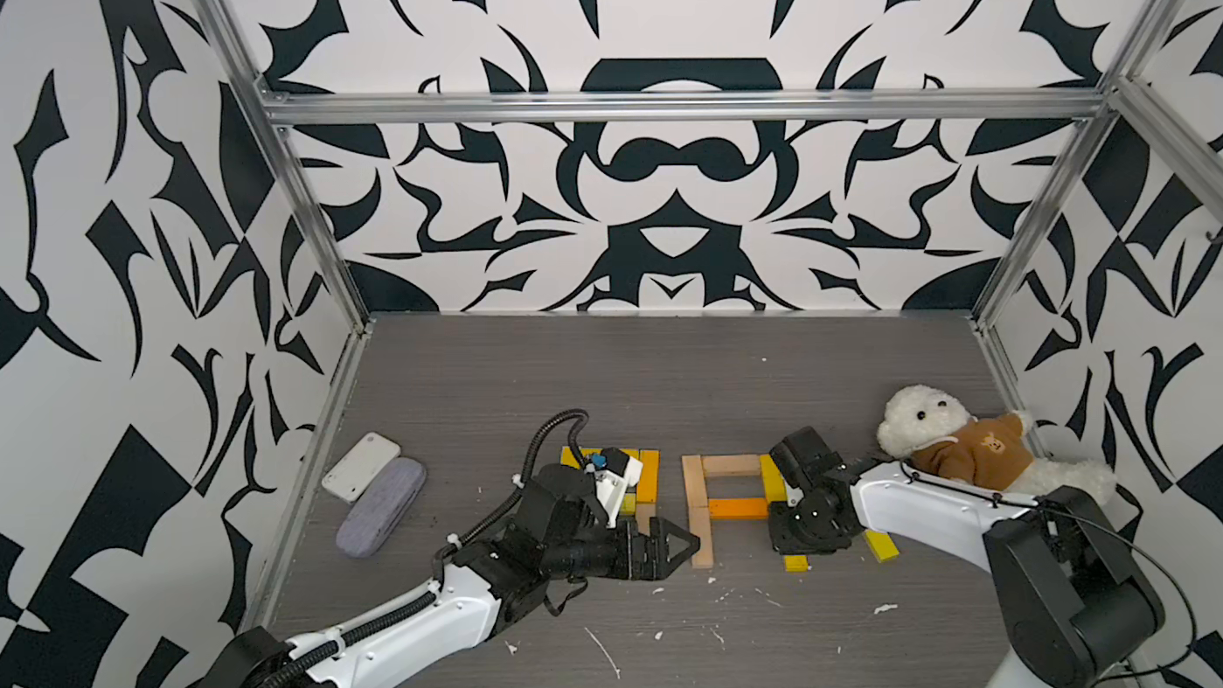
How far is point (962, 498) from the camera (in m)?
0.573
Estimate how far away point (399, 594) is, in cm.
54.9
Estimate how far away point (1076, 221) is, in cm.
104.8
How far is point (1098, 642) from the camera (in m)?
0.473
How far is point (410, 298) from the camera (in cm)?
124.0
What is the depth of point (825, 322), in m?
1.246
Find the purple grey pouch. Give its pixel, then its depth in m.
(370, 520), 0.934 m
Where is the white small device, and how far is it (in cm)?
(352, 476), 98.6 cm
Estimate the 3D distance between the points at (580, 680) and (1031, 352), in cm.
91.5
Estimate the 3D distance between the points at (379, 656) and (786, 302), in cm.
98.2
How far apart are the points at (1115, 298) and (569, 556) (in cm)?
87.0
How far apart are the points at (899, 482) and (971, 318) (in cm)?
76.6
